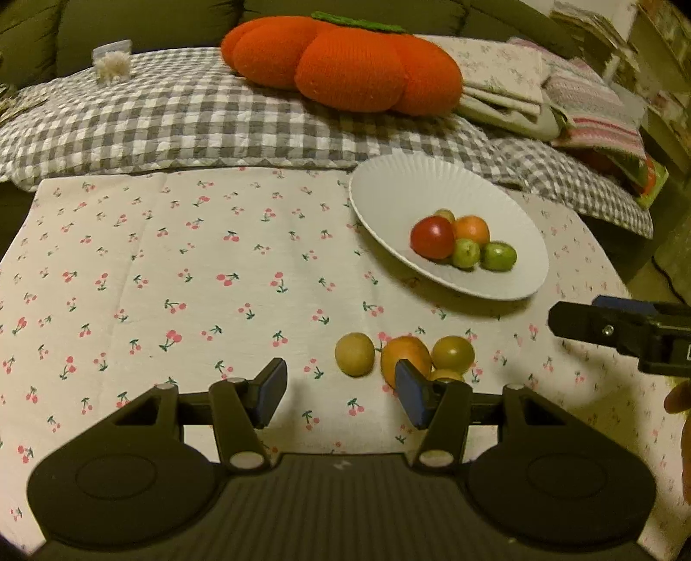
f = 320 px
Q: Out of the cloth at 173,268 and the grey checked blanket at 216,117, which one is the farther away?
A: grey checked blanket
Q: Compute the depth of the big orange pumpkin cushion at 346,65 in camera coordinates. (in m)
A: 0.291
Q: I'm wondering how far the cloth at 173,268 is from the white ribbed plate at 389,190. (in m)
A: 0.223
Q: So how far away from us is the white ribbed plate at 389,190 in this picture (m)?
A: 0.323
Q: Is the red fruit at 432,237 more than 0.5 m from where the picture was taken?
A: no
Q: i need the depth for the spot at 145,244
(in m)
A: 0.247
Q: Which is closer: the spot at 196,440, the spot at 464,301?
A: spot at 196,440
Q: Could you estimate how far the spot at 280,80 is from the camera (m)?
A: 0.319
